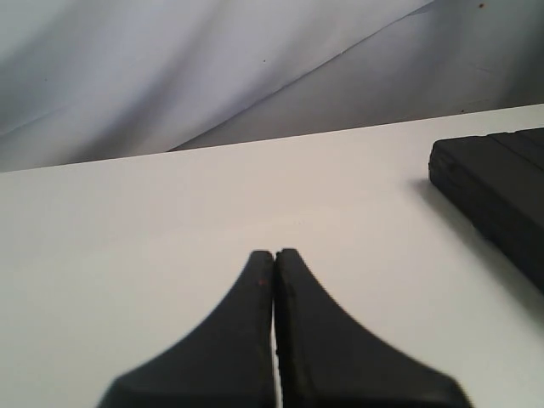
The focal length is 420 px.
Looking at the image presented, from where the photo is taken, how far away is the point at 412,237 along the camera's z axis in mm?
447

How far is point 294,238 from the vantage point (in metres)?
0.46

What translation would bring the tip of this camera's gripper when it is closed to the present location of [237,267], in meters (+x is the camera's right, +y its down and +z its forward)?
(-0.035, 0.052, 0.307)

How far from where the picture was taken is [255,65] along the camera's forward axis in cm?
92.7

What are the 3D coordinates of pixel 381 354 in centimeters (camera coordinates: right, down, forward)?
(1.7, 2.6, 6.6)

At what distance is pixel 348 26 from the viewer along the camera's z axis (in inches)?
36.68

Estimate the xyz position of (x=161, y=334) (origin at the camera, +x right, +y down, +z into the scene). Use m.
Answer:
(-0.094, 0.128, 0.359)

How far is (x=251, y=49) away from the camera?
0.91 m

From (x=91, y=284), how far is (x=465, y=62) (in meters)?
0.97

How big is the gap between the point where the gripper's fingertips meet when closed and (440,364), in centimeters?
25.5

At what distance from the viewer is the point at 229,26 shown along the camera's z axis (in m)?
0.88

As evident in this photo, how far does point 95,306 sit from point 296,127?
714mm

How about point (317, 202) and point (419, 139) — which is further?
point (419, 139)

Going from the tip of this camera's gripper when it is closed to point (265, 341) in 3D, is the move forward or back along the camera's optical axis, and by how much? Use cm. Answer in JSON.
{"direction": "back", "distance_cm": 4.8}

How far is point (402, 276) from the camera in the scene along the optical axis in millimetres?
398

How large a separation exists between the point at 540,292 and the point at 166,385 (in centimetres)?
40.6

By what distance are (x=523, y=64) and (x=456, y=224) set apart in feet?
2.60

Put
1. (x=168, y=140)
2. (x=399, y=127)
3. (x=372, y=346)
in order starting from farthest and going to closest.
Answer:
(x=168, y=140), (x=399, y=127), (x=372, y=346)

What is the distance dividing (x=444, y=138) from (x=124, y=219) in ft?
1.60

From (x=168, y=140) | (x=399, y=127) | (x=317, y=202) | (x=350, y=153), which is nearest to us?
(x=317, y=202)

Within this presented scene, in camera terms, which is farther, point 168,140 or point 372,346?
point 168,140

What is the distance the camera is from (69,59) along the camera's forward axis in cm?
84.5

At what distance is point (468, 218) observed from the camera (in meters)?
0.46

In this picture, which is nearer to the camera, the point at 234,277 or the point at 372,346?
the point at 372,346

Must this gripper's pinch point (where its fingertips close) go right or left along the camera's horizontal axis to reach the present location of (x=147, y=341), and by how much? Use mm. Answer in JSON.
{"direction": "left", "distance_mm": 105}

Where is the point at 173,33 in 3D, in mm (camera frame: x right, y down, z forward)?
(-199, -311, 863)

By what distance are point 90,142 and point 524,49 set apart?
1047 millimetres
